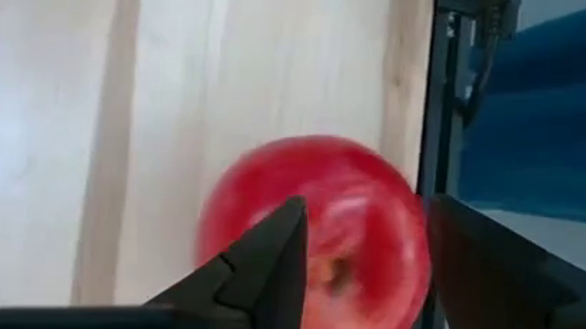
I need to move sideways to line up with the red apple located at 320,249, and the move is 11mm to the left.
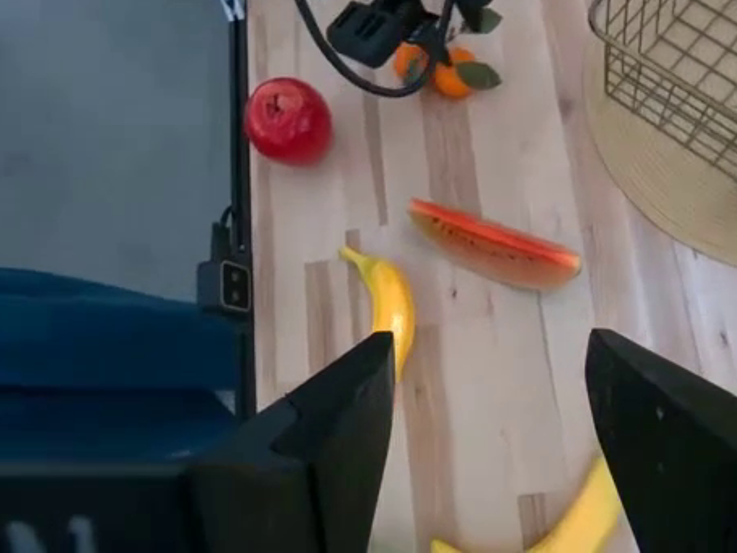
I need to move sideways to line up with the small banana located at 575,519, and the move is 96mm to the right.
